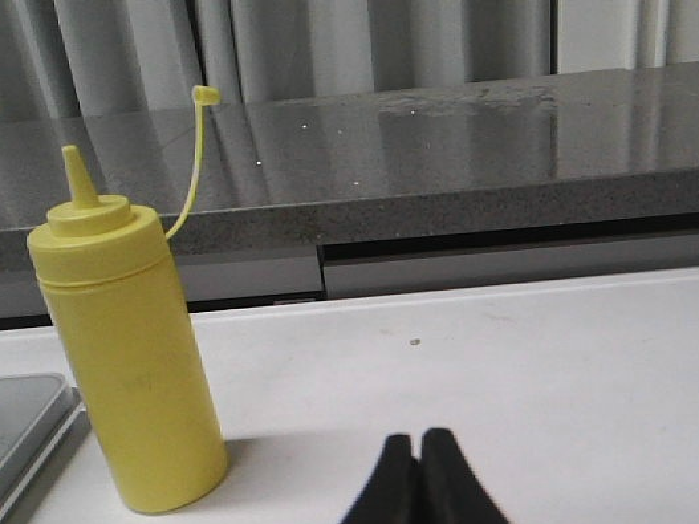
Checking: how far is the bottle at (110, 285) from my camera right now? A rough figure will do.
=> About 0.31 meters from the camera.
